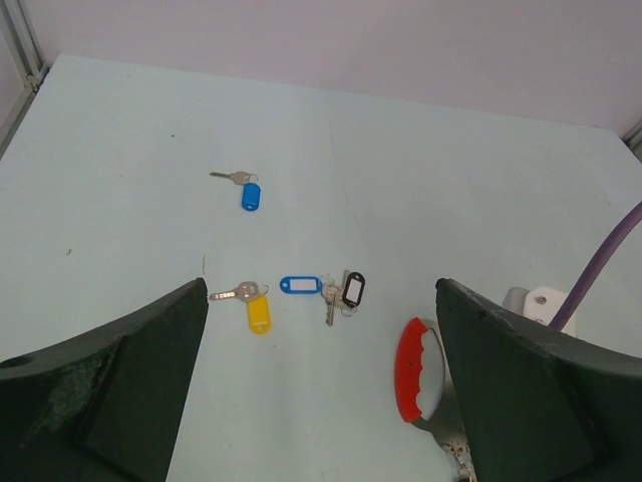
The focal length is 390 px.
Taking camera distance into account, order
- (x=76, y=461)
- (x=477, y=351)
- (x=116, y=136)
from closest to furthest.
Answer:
(x=76, y=461) < (x=477, y=351) < (x=116, y=136)

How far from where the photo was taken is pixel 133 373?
0.306 feet

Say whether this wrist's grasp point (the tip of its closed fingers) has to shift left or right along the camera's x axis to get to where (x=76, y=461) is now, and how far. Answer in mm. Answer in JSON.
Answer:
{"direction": "left", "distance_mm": 45}

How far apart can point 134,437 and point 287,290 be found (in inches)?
13.70

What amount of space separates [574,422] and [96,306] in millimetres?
416

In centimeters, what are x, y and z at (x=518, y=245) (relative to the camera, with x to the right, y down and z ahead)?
(28.4, 0.2, 57.1)

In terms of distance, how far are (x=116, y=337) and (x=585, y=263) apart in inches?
25.86

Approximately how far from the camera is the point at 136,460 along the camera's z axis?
3.73 inches

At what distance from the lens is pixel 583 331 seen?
501 millimetres

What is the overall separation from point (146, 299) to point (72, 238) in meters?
0.11

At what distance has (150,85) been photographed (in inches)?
23.71

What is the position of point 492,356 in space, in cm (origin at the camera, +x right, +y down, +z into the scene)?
(4.4, 3.0, 10.2)

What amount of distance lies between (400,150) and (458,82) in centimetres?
20.1

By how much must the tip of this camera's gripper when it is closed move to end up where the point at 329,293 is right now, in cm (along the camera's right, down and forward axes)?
(0.8, 3.9, 30.2)

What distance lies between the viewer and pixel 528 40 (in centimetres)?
66.8

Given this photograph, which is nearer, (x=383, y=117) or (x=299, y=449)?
(x=299, y=449)

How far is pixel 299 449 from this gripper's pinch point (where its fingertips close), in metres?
0.26

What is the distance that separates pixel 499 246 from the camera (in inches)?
22.08

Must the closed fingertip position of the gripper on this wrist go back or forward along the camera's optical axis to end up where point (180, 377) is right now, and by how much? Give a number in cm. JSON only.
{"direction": "back", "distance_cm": 2.7}

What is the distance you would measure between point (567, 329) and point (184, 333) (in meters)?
0.24

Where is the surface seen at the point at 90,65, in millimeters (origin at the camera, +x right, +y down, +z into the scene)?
(-360, -274, 597)

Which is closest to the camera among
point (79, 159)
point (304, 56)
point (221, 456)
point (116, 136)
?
point (221, 456)

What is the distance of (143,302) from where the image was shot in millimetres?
397

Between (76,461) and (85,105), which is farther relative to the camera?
(85,105)

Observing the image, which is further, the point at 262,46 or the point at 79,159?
the point at 262,46

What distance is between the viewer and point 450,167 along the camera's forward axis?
648 mm

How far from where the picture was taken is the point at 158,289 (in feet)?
1.34
